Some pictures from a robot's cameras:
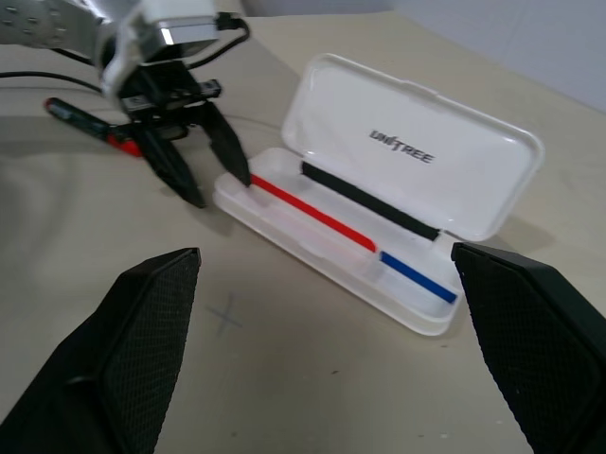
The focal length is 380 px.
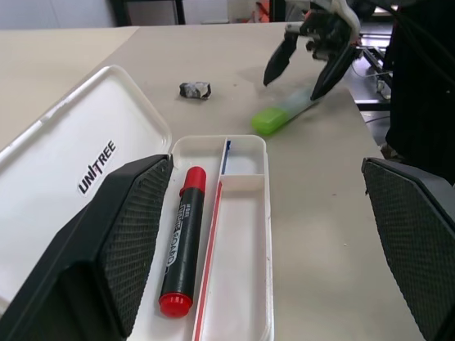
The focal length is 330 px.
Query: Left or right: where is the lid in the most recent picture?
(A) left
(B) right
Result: (A)
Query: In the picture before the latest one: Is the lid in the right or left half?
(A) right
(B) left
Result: (A)
